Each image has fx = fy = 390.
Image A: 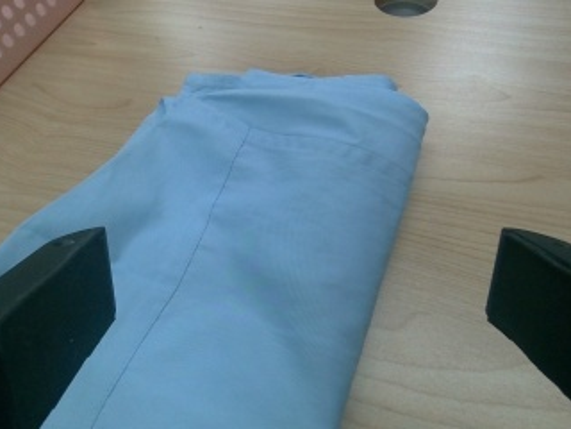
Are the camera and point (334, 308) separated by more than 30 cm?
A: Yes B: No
B
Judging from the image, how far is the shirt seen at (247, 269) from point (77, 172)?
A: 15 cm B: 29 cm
A
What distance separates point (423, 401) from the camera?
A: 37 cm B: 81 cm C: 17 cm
C
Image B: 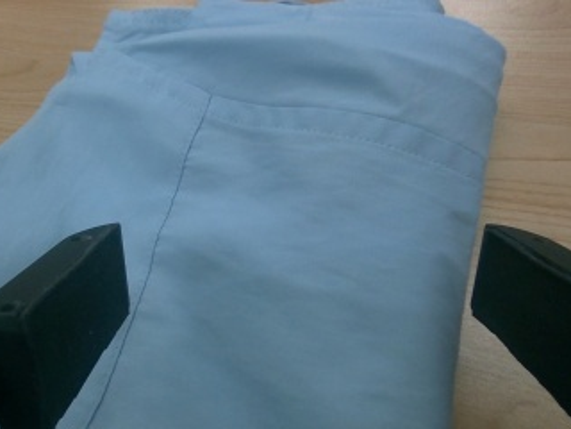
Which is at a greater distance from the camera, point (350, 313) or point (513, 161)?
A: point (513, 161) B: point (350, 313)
A
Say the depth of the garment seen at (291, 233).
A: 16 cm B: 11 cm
B
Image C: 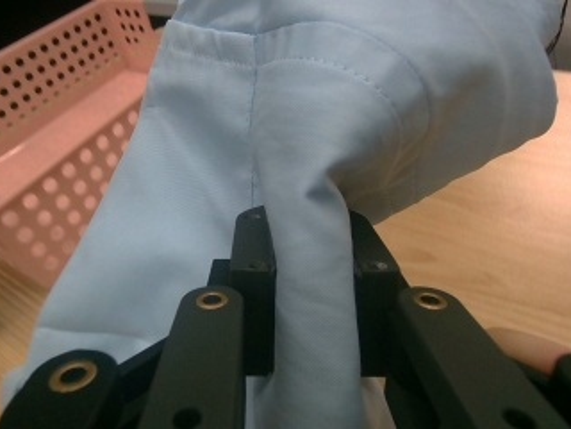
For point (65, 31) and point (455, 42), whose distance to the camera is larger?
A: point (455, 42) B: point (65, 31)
B
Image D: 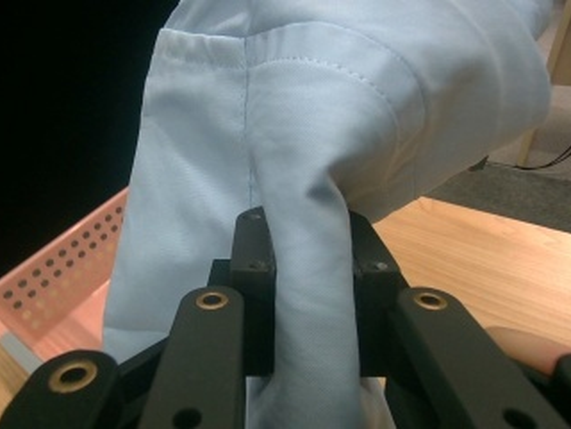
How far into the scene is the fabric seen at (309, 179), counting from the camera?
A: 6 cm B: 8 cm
B
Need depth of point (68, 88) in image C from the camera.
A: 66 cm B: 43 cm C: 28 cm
B
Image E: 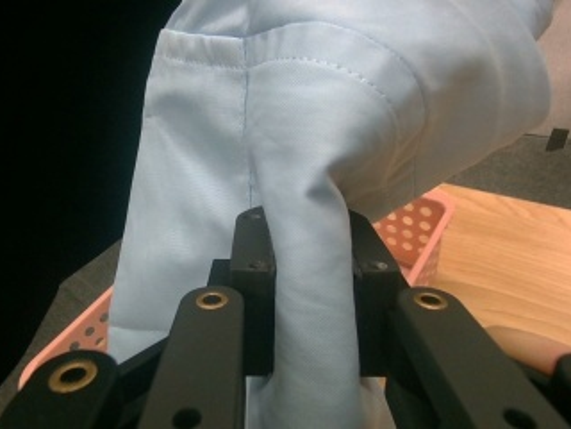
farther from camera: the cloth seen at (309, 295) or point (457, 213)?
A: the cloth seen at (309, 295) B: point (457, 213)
B
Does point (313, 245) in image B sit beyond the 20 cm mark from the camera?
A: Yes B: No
B
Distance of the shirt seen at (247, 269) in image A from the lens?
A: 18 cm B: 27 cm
A
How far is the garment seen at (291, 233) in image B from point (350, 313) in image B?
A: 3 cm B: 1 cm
A
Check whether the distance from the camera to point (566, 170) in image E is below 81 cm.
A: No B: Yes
A
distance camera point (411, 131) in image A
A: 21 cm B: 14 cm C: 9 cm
A
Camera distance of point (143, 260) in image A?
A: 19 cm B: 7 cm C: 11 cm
A
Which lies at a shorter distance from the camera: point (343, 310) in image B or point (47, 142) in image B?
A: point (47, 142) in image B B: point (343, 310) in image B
B
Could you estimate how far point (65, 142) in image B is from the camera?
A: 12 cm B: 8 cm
A
